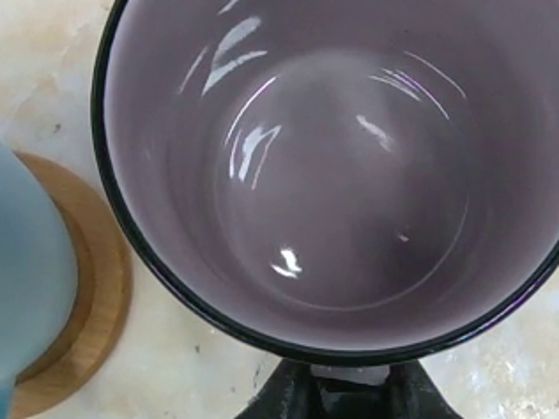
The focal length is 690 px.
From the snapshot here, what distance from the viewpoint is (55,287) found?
0.652ft

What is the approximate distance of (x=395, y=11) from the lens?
0.15 m

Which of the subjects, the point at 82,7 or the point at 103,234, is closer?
the point at 103,234

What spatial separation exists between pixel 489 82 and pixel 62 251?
126 mm

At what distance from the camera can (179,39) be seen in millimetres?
138

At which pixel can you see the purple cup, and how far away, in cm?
[351,103], 16.2 cm

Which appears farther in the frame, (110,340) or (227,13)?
(110,340)

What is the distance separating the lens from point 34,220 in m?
0.17

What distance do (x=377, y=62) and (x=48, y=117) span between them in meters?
0.14

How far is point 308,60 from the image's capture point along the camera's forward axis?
161 mm

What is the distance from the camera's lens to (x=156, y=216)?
0.13 m

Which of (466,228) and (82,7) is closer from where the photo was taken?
(466,228)

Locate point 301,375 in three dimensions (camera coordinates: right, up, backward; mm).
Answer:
(4, -30, -124)

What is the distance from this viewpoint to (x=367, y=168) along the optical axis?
163mm

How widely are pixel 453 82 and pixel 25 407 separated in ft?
0.55

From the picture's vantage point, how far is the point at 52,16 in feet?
0.85

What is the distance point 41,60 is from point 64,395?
0.382 feet

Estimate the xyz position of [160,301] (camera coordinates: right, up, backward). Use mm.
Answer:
(-40, -31, -236)
